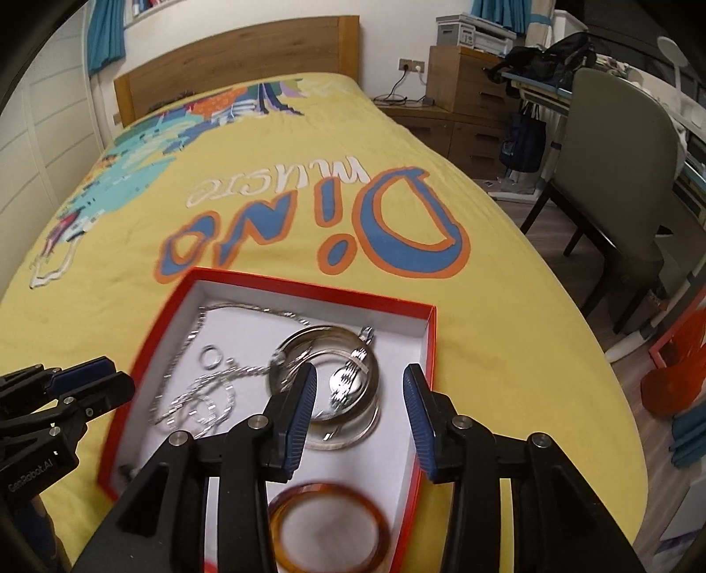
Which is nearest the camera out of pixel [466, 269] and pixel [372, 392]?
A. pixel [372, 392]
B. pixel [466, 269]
A
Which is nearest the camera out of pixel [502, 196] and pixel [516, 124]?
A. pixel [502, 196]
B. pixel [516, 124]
B
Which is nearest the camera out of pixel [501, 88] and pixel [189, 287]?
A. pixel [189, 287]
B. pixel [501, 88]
A
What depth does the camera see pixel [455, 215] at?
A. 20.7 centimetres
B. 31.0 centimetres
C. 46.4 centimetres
B
